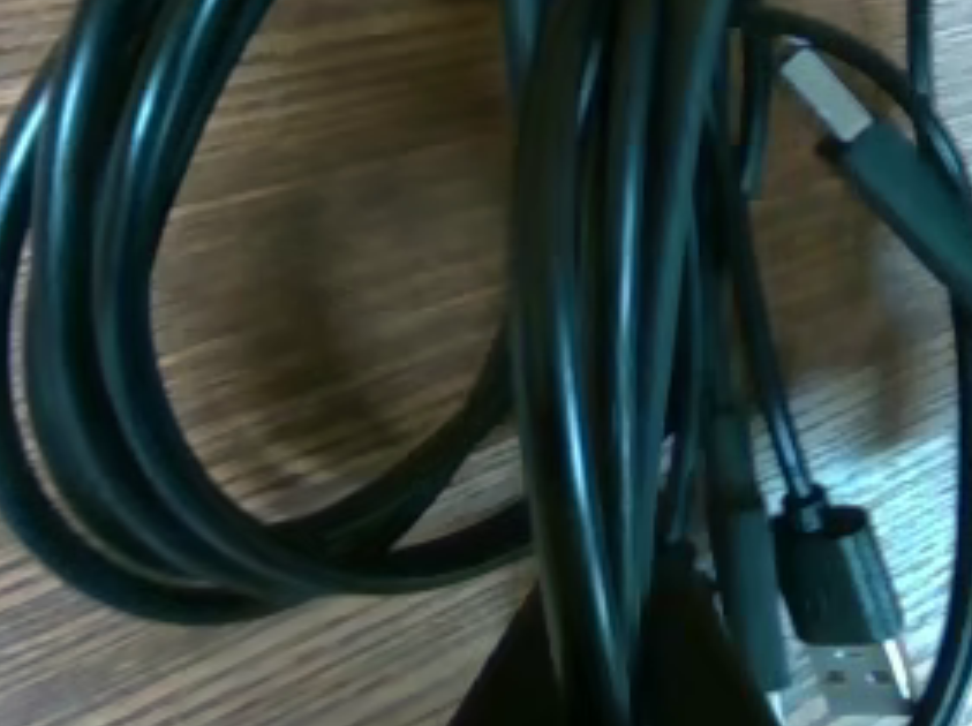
Question: I'm curious how wide the plug @ (831, 575) is. [m] Tell me briefly.
Answer: 0.013 metres wide.

Question: What's the range from the camera to the plug @ (831, 575)? [m] Tell me briefly.
Answer: I'd say 0.137 metres.

Question: What's the overall length of the plug @ (831, 575)? [m] Tell me briefly.
Answer: I'd say 0.029 metres.

